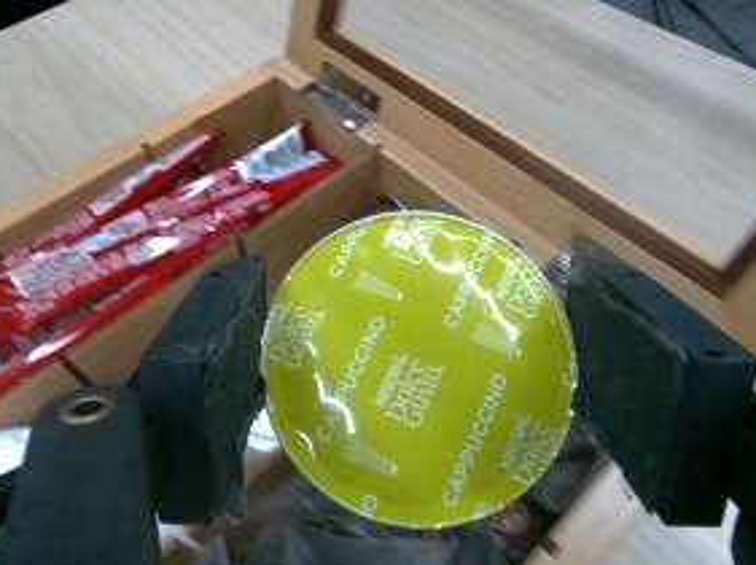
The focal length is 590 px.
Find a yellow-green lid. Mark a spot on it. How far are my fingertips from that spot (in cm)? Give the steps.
Where the fingertips would meet: pixel (410, 291), depth ≈ 11.2 cm
Yellow-green lid: pixel (418, 356), depth ≈ 8.3 cm
Ahead = object depth − fingertip depth = 8.3 − 11.2 = -2.9 cm
Right of the fingertips ≈ -0.1 cm
Down from the fingertips ≈ 0.8 cm
Total distance = √(ahead² + right² + down²) = √((-2.9)² + (-0.1)² + 0.8²) = 3.0 cm
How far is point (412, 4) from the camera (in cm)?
43.3
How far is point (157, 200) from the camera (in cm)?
23.1
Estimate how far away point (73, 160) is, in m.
0.35
